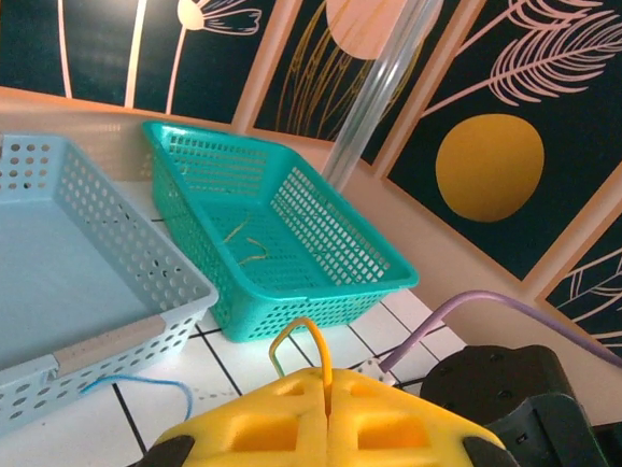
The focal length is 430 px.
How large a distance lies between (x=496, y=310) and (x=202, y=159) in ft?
1.72

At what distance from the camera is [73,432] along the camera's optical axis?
1.026 feet

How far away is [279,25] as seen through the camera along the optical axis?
619 millimetres

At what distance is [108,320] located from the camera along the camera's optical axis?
1.322ft

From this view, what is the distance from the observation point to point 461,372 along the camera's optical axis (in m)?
0.22

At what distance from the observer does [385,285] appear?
476 mm

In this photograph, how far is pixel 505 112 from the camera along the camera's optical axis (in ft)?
2.19

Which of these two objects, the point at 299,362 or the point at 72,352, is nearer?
the point at 72,352

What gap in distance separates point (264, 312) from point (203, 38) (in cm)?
38.2

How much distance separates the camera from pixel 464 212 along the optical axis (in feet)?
2.38

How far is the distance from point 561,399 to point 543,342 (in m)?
0.54

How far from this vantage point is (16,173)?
0.47 m

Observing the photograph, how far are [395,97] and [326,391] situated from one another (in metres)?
0.80

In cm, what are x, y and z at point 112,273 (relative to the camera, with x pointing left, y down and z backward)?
(21.2, 4.3, -45.5)

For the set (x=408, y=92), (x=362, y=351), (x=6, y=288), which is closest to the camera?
(x=6, y=288)

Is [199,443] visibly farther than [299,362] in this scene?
No

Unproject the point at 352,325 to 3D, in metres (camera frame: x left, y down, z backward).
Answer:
(-0.056, 0.123, -0.569)
